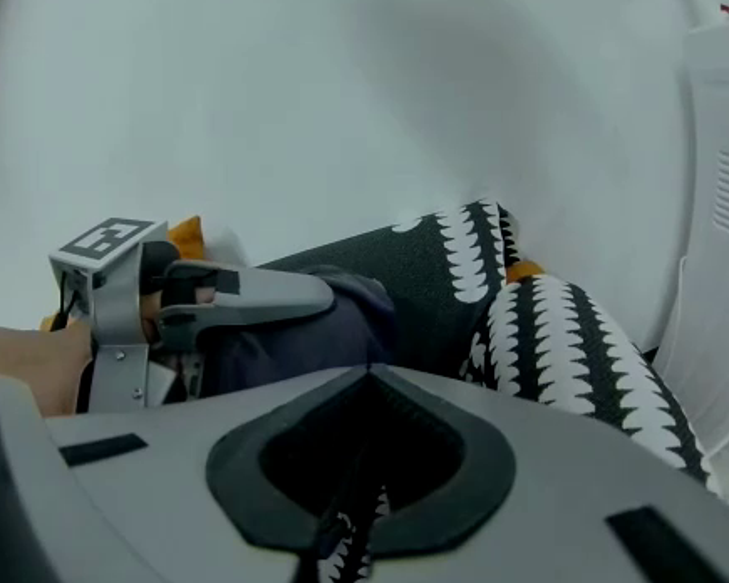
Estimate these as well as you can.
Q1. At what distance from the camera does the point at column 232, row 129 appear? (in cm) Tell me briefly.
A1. It's 33.9 cm away.

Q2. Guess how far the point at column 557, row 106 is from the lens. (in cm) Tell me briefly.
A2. Somewhere near 23.9 cm.

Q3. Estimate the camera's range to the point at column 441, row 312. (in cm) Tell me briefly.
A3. I'd estimate 35.2 cm.

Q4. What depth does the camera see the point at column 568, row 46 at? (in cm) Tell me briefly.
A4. I'd estimate 18.3 cm.

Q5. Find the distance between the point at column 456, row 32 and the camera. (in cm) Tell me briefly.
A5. Approximately 21.3 cm.

